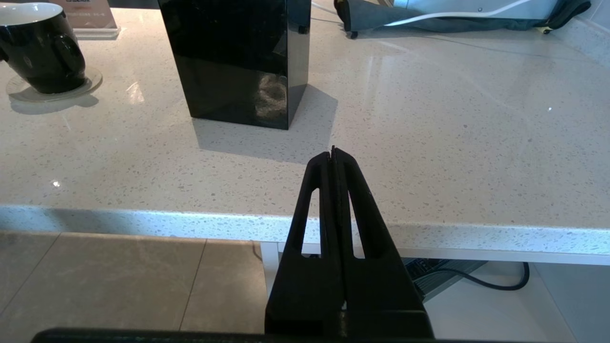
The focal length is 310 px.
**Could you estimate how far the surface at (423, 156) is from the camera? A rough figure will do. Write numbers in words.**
thirty-four centimetres

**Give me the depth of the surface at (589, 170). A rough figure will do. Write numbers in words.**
thirty-three centimetres

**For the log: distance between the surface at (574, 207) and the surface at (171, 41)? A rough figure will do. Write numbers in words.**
forty-four centimetres

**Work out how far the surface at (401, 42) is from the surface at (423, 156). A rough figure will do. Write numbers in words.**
thirty-four centimetres

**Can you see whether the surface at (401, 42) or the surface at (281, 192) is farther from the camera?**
the surface at (401, 42)

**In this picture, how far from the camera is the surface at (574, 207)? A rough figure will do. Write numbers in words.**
twenty-nine centimetres

